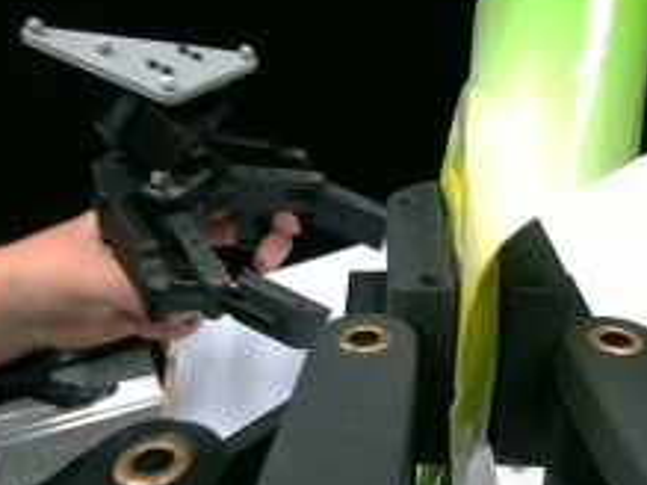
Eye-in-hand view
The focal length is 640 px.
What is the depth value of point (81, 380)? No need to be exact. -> 149 cm.
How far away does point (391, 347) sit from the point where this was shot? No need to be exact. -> 7 cm.
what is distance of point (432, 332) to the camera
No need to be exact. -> 8 cm.
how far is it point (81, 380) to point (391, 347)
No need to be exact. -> 154 cm.
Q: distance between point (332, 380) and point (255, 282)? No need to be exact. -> 20 cm.
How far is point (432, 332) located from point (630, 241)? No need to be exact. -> 38 cm.
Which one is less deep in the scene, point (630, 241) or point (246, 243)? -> Point (246, 243).
